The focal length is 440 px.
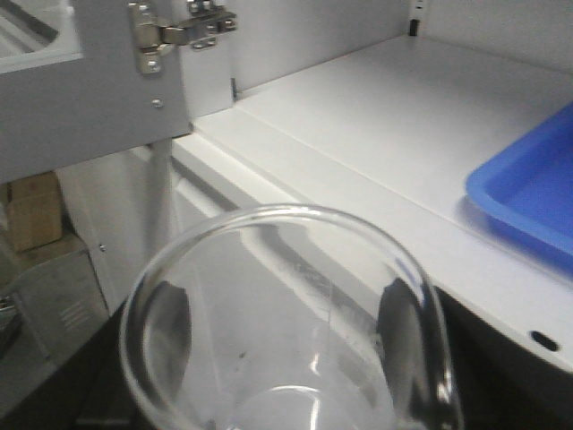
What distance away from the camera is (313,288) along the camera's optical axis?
12.4 centimetres

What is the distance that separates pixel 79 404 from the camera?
72 mm

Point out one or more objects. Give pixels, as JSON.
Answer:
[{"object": "beaker", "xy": [286, 340]}]

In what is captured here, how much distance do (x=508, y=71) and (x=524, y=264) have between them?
1.183ft

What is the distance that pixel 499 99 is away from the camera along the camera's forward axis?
51.8 cm

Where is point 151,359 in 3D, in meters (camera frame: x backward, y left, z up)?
(-0.089, 0.027, -0.032)

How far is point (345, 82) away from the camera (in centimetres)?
57.3

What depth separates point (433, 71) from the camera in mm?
591

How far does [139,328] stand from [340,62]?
585 millimetres

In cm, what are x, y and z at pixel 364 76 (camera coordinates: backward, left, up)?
(-58.7, -10.4, 16.2)

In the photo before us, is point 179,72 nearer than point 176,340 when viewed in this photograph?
No

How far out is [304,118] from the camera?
49.6 centimetres

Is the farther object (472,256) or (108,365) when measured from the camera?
(472,256)

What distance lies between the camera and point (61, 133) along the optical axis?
15.30 inches

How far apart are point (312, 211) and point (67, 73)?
0.336 m

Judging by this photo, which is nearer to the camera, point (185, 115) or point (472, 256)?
point (472, 256)

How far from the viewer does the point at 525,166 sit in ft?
1.212

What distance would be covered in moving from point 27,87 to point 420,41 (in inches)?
21.45
